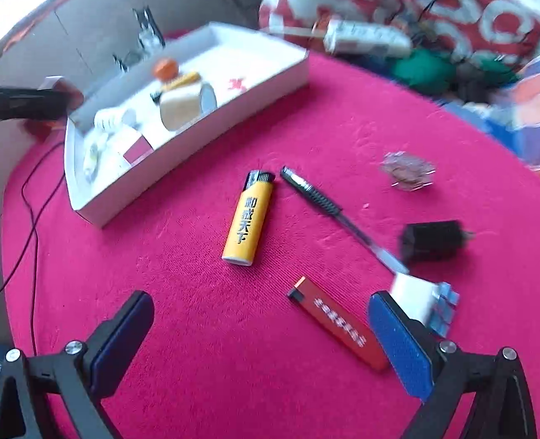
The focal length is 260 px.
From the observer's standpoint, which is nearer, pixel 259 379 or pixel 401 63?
pixel 259 379

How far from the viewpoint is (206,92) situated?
0.24 metres

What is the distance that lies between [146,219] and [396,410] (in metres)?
0.27

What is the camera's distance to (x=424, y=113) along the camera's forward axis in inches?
9.07

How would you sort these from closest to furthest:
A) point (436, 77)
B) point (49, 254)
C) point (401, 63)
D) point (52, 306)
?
point (52, 306), point (49, 254), point (436, 77), point (401, 63)

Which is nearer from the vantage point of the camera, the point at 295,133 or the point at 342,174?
the point at 342,174

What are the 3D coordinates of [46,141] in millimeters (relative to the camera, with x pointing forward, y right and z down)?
(388, -493, -172)

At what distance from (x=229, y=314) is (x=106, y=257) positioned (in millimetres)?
145

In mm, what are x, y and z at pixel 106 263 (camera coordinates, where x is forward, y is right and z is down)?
(215, -162, 44)

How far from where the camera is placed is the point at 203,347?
16.6 cm

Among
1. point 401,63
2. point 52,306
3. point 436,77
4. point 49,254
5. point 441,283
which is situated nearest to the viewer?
point 441,283

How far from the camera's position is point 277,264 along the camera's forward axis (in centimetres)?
18.7

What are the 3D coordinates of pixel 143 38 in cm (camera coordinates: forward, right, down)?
(38.7, -26.0, -37.6)

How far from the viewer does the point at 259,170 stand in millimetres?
230

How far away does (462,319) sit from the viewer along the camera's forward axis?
0.14 metres

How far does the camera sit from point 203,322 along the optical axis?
0.17 meters

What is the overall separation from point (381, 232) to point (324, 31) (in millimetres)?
328

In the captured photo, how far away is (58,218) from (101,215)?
0.386 ft

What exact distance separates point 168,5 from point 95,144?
0.47 m

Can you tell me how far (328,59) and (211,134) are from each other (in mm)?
206

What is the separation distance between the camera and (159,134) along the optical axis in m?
0.28

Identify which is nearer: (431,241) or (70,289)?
(431,241)

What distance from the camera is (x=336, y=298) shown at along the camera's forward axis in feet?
0.55
